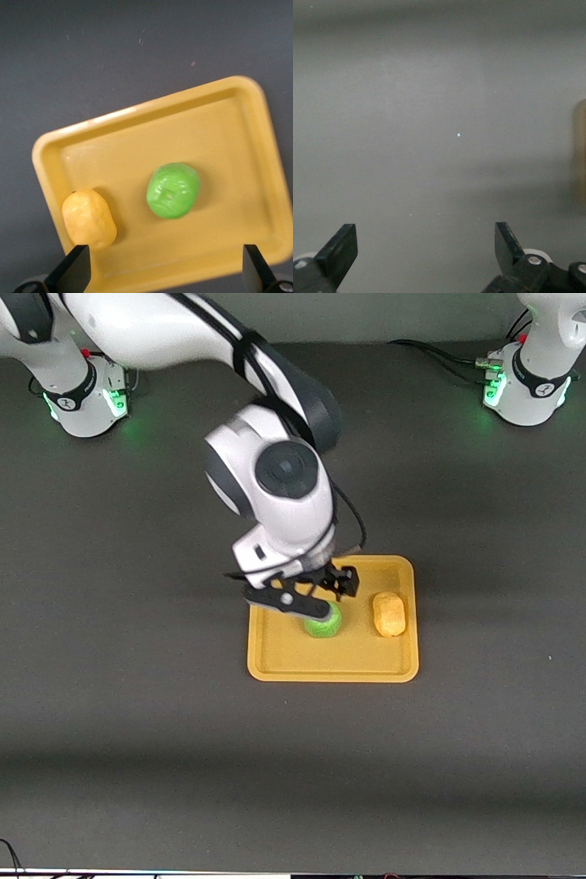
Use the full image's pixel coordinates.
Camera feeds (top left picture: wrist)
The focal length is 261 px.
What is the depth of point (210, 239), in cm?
38.9
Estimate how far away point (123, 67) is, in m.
0.365
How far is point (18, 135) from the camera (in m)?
0.388
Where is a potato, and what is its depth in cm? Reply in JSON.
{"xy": [89, 219], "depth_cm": 34.3}
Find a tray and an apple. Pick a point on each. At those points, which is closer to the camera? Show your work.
Tray: at (265, 175), depth ≈ 36.1 cm
Apple: at (173, 190), depth ≈ 31.2 cm
Compare the depths: 31.2 < 36.1
Closer to the camera: apple
